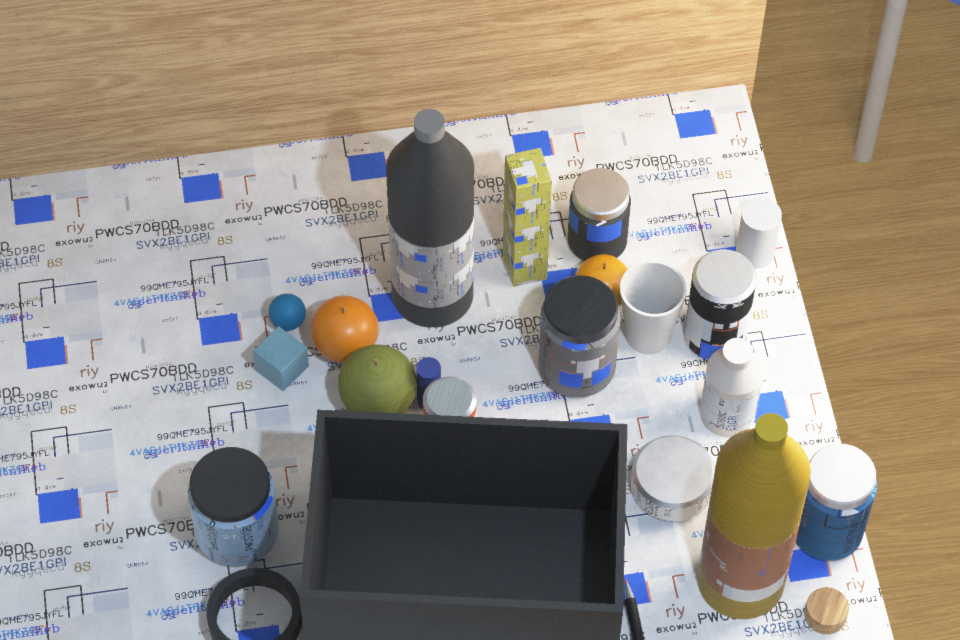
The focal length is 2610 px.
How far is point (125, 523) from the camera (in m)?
2.651
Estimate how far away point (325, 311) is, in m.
2.713
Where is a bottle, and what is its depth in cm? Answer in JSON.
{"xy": [753, 519], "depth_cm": 241.7}
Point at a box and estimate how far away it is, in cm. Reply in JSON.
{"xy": [526, 216], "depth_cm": 269.2}
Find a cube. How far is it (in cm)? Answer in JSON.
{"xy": [280, 358], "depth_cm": 270.7}
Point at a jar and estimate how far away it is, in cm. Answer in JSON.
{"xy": [837, 502], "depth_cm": 252.9}
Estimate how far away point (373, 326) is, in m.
2.718
